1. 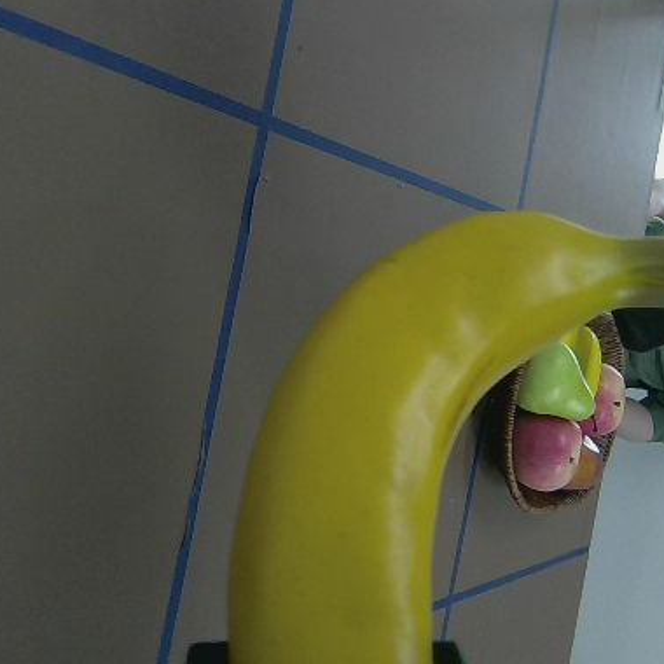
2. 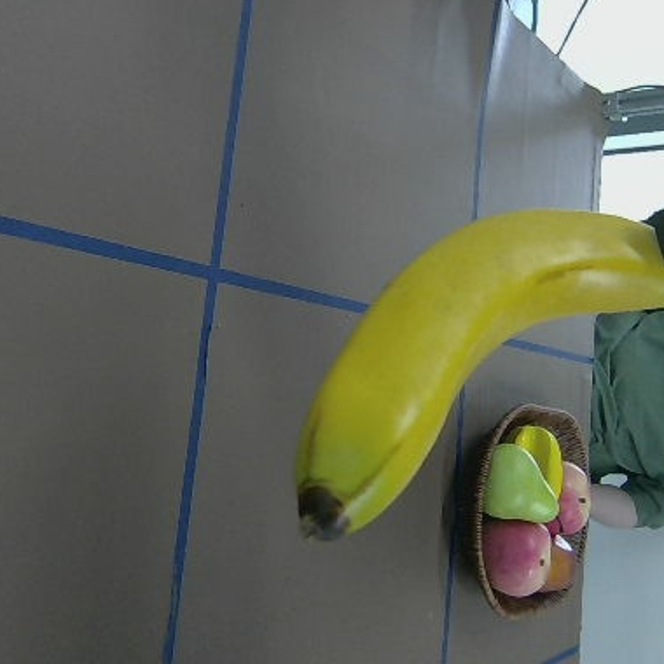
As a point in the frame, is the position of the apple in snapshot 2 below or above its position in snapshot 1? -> below
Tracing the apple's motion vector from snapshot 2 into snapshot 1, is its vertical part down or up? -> up
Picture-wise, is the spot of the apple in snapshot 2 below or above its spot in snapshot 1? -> below
